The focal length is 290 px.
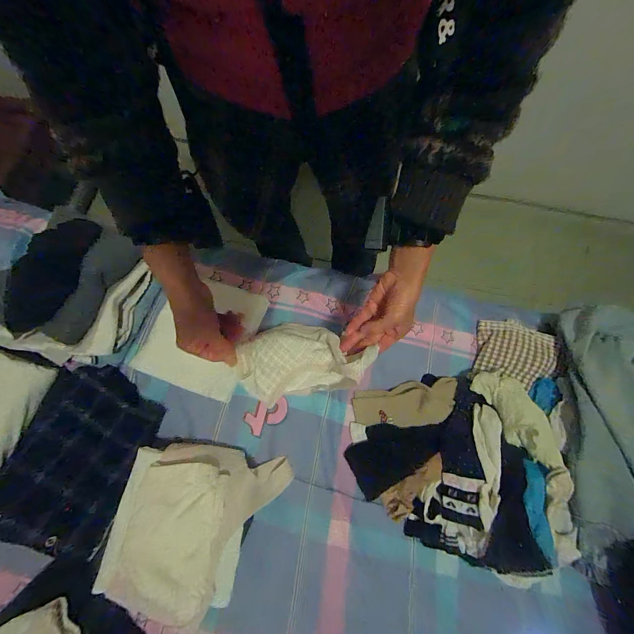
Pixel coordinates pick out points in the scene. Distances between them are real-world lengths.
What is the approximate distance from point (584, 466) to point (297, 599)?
1.717 feet

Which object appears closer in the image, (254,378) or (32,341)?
(254,378)

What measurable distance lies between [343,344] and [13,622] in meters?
0.602

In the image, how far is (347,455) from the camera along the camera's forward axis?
0.556 m

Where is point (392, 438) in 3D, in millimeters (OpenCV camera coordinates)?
(143, 231, 557)

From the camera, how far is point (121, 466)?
1.675 ft

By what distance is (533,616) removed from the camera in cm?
48.7

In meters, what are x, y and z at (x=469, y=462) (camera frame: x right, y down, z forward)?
(0.265, 0.253, 0.509)

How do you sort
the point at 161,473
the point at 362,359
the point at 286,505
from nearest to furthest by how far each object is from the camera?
1. the point at 362,359
2. the point at 161,473
3. the point at 286,505

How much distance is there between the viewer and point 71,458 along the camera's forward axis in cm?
48.4

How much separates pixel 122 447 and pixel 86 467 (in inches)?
2.12

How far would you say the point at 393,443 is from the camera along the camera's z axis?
0.554 metres

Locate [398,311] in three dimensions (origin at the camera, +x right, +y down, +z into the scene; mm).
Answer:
(107, -7, 381)

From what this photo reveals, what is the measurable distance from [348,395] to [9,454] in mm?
585

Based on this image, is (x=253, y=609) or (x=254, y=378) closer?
(x=254, y=378)

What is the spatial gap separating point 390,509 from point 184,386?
44.9 cm

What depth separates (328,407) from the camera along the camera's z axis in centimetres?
57.9

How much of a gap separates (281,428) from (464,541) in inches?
14.26

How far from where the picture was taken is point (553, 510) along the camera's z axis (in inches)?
19.00

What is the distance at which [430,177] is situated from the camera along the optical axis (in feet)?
1.059

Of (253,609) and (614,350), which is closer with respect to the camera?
(253,609)

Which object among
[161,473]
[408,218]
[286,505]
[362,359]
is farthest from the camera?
[286,505]

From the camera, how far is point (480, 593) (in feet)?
1.609
